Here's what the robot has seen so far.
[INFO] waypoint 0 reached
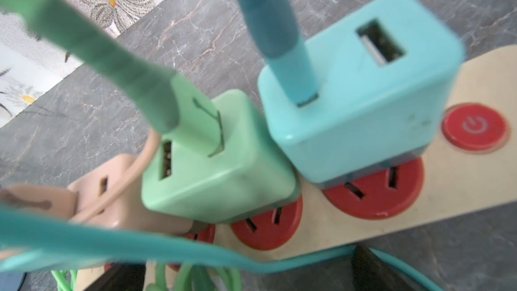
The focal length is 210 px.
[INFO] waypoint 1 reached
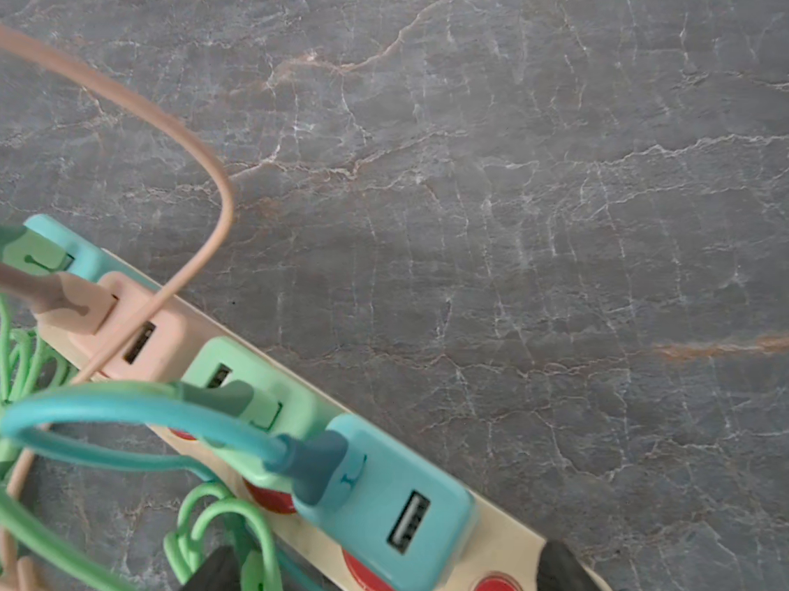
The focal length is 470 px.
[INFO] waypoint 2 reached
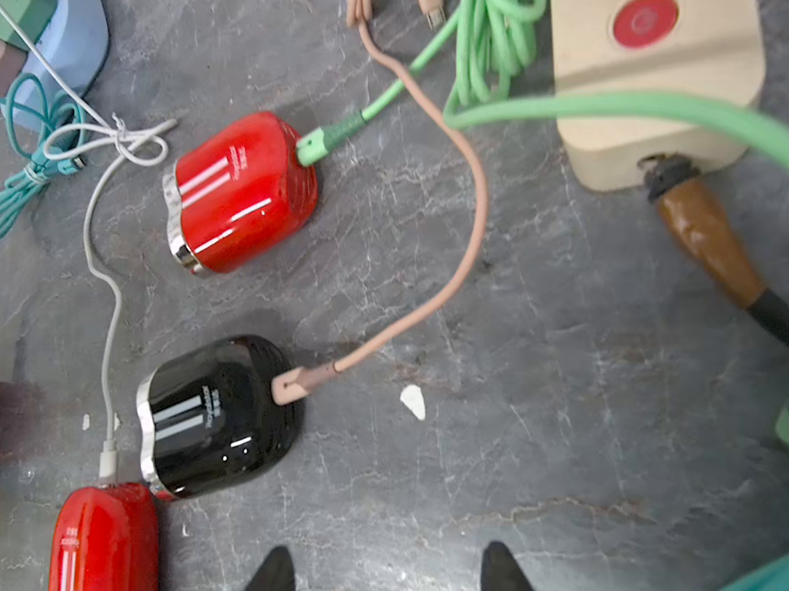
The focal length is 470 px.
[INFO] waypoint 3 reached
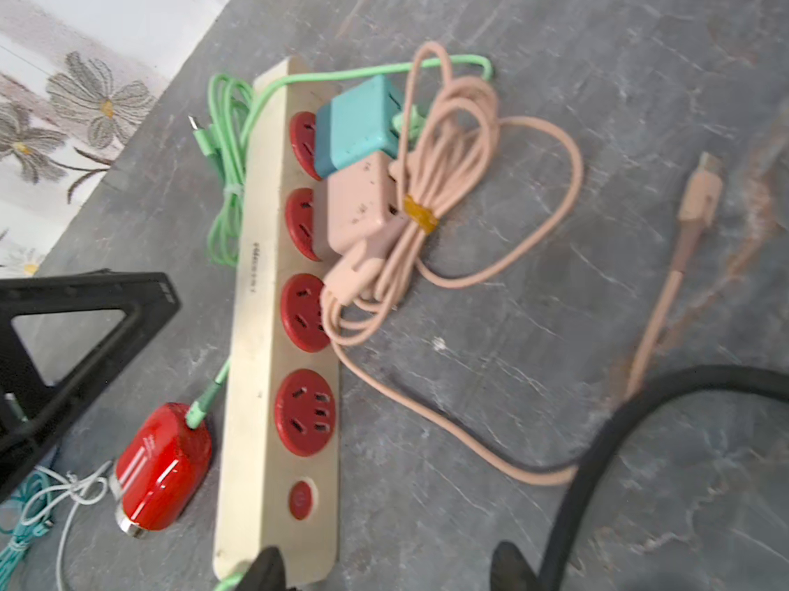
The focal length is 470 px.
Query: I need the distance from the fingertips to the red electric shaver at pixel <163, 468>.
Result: 222 millimetres
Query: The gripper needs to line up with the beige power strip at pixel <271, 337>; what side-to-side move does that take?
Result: 48 millimetres to the left
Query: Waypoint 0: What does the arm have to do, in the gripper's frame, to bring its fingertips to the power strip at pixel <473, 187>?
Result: 95 millimetres to the right, 33 millimetres up and 8 millimetres forward
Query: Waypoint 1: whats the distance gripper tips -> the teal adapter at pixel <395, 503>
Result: 16 millimetres
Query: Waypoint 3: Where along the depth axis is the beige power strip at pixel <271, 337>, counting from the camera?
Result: 207 millimetres
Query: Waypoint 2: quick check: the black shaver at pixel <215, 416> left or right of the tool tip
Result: left
